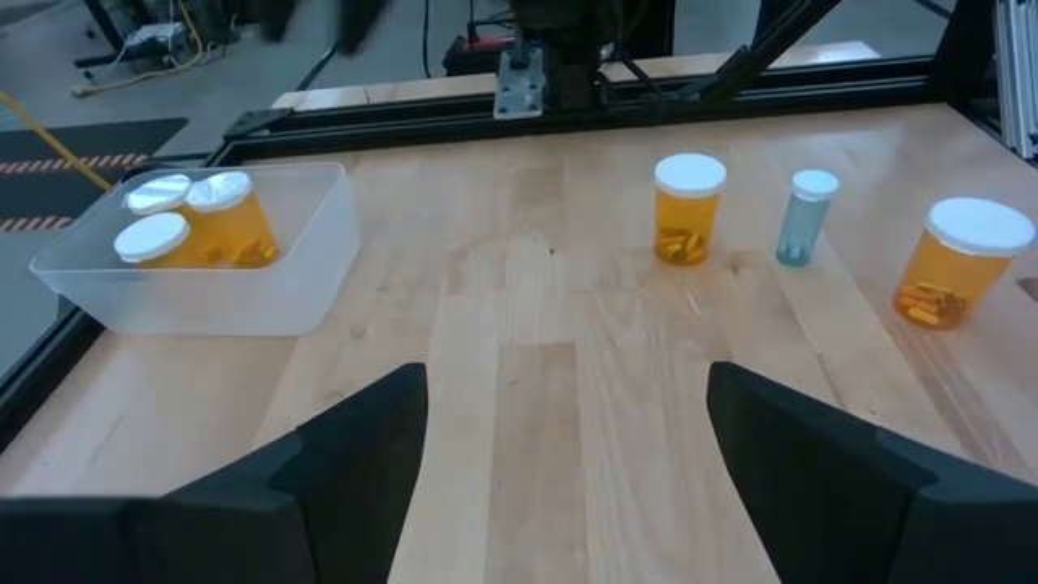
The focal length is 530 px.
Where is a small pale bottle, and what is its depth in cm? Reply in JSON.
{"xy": [816, 185], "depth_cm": 32.2}
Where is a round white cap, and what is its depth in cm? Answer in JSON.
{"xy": [156, 232], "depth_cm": 34.7}
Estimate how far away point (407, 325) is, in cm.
35.7
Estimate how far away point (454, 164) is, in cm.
50.9
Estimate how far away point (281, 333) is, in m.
0.358
